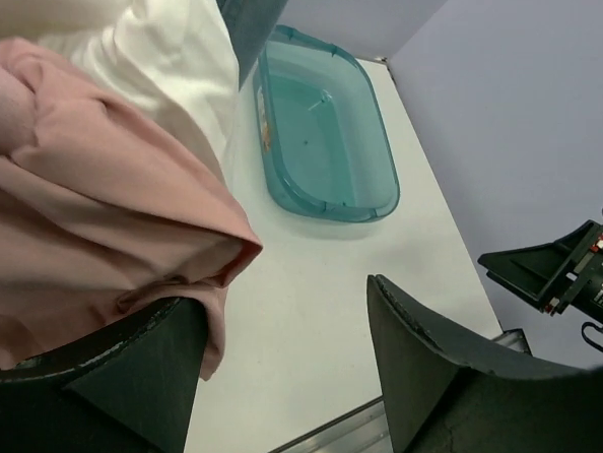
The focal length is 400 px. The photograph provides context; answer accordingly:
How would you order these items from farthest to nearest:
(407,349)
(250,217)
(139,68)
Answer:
(250,217) > (139,68) > (407,349)

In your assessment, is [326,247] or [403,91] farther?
[403,91]

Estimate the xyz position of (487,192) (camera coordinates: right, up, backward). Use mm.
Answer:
(420, 76, -895)

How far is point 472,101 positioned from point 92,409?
98.9 cm

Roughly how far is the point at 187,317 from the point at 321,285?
1.717 feet

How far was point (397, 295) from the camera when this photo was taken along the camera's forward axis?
0.119m

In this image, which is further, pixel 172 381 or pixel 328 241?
pixel 328 241

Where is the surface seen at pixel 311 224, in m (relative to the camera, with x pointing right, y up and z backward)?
(0.016, 0.002, -0.673)

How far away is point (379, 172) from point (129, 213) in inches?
26.11

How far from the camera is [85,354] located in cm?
7.8

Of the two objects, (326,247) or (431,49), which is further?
(431,49)

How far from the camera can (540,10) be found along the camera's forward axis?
0.778 meters

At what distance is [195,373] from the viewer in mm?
126

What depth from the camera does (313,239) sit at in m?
0.664

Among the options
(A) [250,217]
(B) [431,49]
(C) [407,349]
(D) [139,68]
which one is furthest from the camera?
(B) [431,49]

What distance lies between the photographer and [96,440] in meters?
0.068

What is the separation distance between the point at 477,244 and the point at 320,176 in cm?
44.2

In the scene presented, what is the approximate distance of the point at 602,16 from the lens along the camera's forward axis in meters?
0.703

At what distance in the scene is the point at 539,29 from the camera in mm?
782

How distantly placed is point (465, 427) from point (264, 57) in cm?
67.0

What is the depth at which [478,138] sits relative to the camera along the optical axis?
2.952 feet

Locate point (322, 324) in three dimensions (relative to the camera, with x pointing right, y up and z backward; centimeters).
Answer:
(3.2, -14.9, -60.5)

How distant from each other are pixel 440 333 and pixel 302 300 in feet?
1.717
